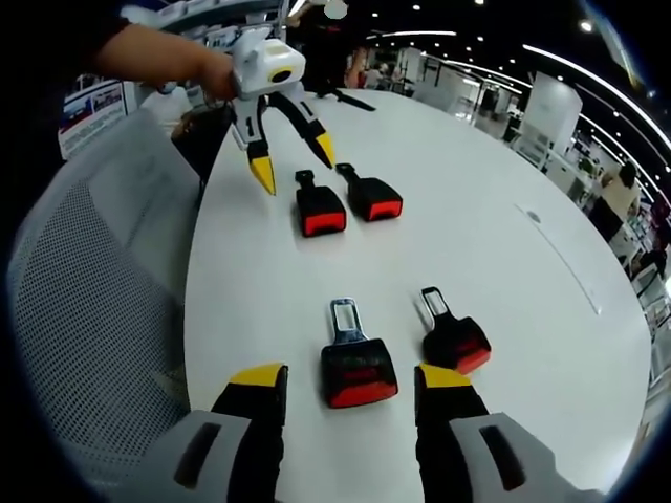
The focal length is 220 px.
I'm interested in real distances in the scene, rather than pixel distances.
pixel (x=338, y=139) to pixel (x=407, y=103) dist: 96 cm
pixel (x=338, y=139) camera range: 47 cm
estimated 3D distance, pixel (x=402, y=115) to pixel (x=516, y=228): 69 cm
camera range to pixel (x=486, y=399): 15 cm
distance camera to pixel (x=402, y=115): 75 cm
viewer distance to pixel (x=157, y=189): 22 cm
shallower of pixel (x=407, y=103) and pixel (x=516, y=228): Pixel (x=516, y=228)
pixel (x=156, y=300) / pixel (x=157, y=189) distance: 16 cm
